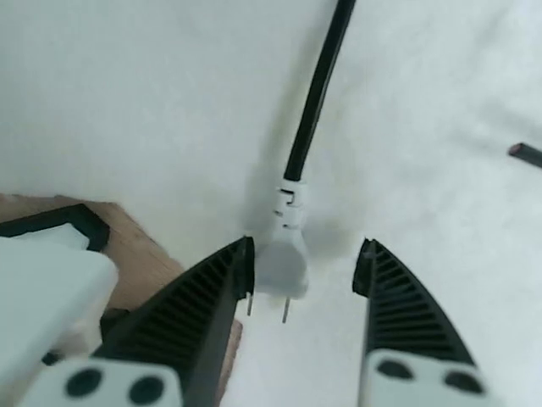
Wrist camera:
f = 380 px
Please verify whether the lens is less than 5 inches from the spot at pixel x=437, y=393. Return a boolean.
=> True
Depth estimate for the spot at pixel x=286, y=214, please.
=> The distance from the camera to the spot at pixel x=286, y=214 is 4.7 inches.
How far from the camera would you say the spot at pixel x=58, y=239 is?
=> The camera depth at the spot at pixel x=58, y=239 is 4.8 inches.
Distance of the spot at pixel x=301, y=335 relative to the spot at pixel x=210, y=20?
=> A straight line from the spot at pixel x=210, y=20 to the spot at pixel x=301, y=335 would be 4.3 inches long.
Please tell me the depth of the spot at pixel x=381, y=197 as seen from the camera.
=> From where the picture was taken, the spot at pixel x=381, y=197 is about 4.8 inches away.
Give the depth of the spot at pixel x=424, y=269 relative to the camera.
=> The picture puts the spot at pixel x=424, y=269 at a depth of 5.1 inches.
